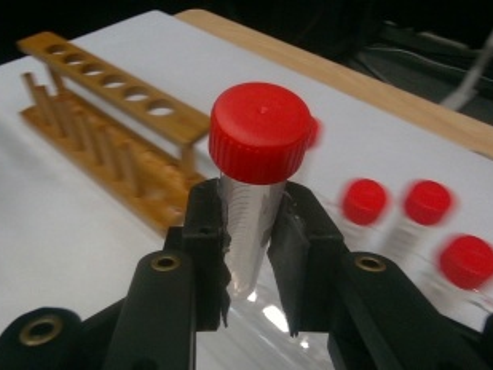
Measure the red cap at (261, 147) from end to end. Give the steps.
Actual size: about 1.8 cm
Endpoints: (261, 83), (261, 184)
Size in the image = 184 - 83 = 101 px
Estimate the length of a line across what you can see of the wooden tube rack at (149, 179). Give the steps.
Actual size: about 9.9 cm
Endpoints: (80, 166), (130, 75)
Size in the image = sqrt((130 - 80)^2 + (166 - 75)^2) = 104 px
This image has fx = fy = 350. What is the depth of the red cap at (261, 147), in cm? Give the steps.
Depth = focal length * actual size / size in the image = 350 * 1.8 / 101 = 6.2 cm
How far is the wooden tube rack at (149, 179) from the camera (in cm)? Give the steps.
Depth = focal length * actual size / size in the image = 350 * 9.9 / 104 = 33.3 cm
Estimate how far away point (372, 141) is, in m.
0.378
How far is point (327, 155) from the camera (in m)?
0.363
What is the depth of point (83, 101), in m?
0.403
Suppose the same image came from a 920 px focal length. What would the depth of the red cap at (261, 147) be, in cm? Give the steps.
Depth = focal length * actual size / size in the image = 920 * 1.8 / 101 = 16.4 cm
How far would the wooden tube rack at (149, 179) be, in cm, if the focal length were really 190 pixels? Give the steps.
Depth = focal length * actual size / size in the image = 190 * 9.9 / 104 = 18.1 cm
